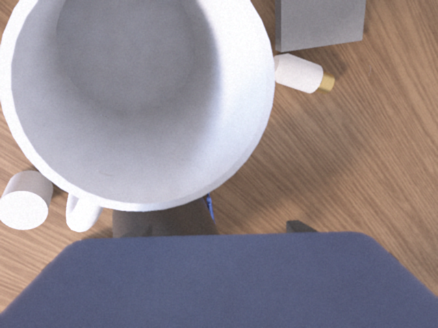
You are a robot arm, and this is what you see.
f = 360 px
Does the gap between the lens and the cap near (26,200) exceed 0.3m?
no
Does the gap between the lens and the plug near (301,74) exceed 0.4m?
no
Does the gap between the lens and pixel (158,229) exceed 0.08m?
yes
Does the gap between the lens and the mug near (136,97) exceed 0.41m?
no
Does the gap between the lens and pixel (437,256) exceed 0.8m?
no
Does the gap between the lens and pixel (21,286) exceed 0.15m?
yes
